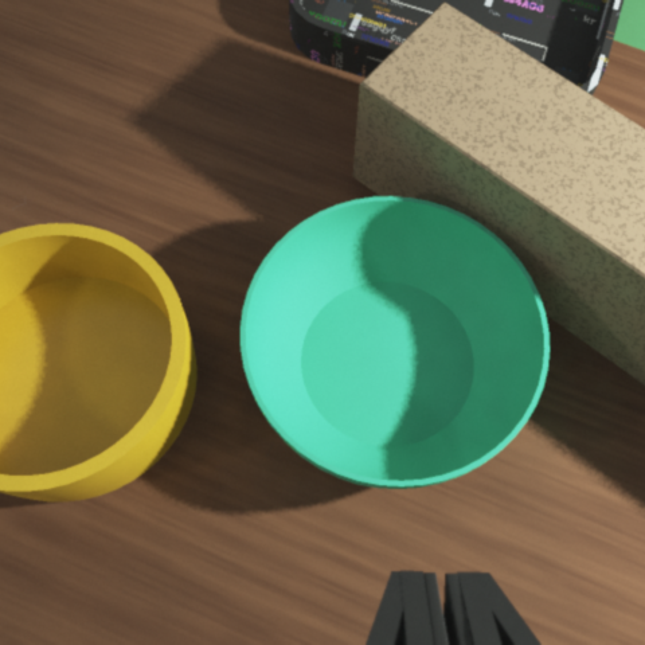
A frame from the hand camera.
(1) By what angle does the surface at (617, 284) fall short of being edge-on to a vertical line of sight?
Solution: Approx. 0°.
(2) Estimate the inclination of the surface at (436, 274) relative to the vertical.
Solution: Approx. 50°.
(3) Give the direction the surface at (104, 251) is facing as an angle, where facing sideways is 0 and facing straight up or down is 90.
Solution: Approx. 2°.
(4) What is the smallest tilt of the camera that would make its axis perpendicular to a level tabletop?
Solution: Approx. 22°.
